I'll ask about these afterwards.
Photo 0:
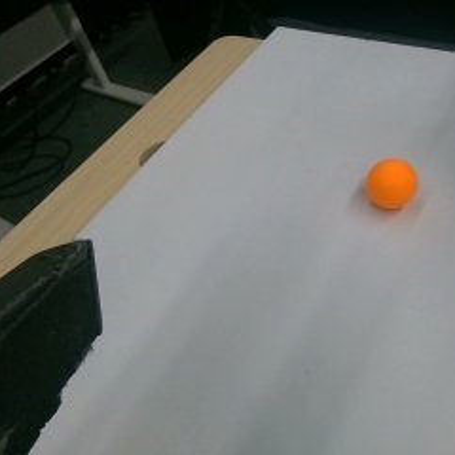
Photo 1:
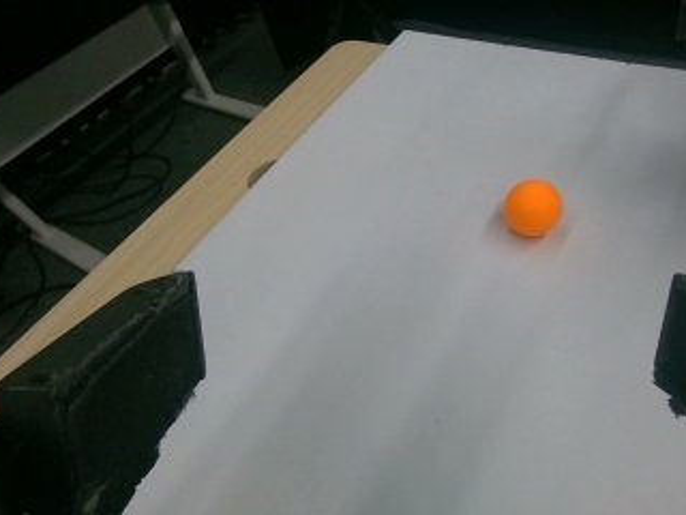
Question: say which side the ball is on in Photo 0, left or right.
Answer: Right

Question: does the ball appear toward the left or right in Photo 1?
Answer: Right

